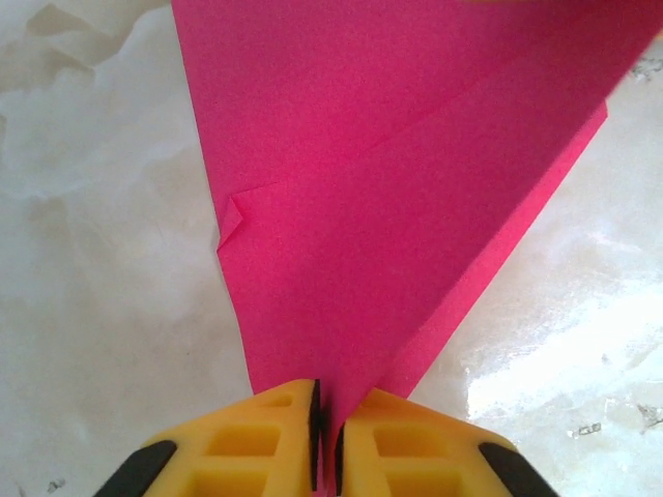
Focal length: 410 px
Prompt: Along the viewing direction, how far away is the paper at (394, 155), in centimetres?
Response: 9.2 centimetres

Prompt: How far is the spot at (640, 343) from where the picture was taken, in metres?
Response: 0.095 metres

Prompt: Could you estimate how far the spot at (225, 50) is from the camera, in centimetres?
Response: 9.7 centimetres

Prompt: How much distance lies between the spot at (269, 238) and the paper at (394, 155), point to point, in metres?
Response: 0.035 metres

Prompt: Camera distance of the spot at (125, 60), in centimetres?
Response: 10.1 centimetres

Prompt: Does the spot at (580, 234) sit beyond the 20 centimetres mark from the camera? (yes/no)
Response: no

